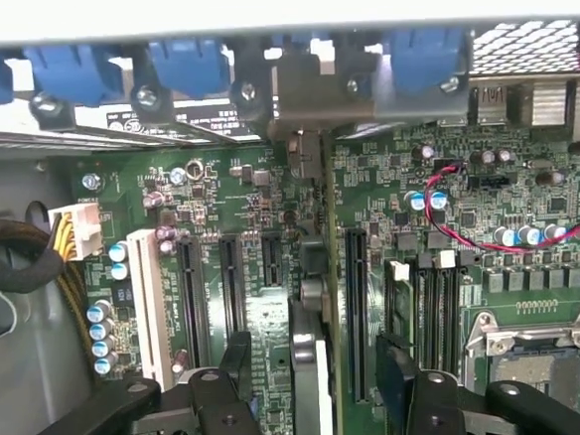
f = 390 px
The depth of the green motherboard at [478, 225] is 19 centimetres.
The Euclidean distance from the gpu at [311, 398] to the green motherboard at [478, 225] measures 12 centimetres.
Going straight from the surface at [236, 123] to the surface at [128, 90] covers 11 centimetres.
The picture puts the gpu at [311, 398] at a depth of 13 centimetres.
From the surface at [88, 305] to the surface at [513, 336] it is 22 centimetres.
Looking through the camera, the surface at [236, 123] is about 19 centimetres away.
